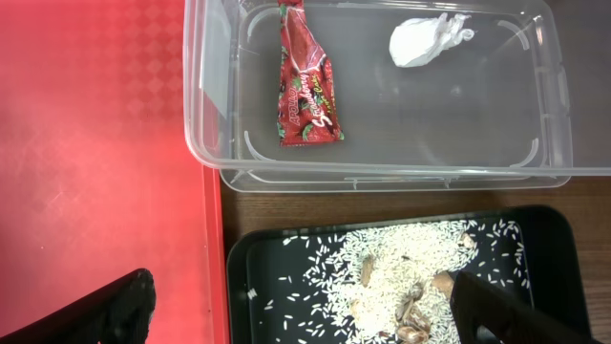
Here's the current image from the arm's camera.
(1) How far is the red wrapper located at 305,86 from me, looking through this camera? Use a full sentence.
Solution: From the look of it, the red wrapper located at 305,86 is 26.7 cm from the camera.
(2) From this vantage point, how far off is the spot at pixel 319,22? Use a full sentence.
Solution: Seen from the camera, the spot at pixel 319,22 lies at a depth of 29.4 cm.
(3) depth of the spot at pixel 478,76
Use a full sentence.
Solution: The camera is separated from the spot at pixel 478,76 by 30.0 cm.
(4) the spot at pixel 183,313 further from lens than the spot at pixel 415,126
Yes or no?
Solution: No
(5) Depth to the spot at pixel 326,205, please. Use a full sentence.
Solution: The depth of the spot at pixel 326,205 is 27.4 cm.
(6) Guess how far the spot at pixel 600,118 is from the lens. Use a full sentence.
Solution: The z-distance from the camera to the spot at pixel 600,118 is 30.5 cm.
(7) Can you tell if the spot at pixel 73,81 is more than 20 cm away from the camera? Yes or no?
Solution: Yes
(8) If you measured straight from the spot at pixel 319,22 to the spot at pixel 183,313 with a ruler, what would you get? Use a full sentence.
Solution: The Euclidean distance from the spot at pixel 319,22 to the spot at pixel 183,313 measures 28.5 cm.
